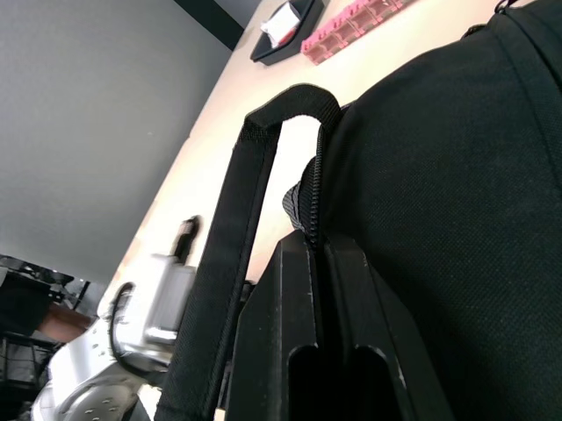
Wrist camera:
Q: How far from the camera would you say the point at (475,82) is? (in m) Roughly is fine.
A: 0.12m
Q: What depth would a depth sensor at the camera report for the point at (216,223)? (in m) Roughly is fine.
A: 0.11m
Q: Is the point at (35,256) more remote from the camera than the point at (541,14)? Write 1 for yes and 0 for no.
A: 1
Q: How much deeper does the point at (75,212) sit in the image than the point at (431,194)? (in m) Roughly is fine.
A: 0.57m
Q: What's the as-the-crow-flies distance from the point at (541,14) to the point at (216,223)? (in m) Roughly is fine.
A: 0.15m
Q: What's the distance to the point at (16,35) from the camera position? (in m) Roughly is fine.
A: 0.57m
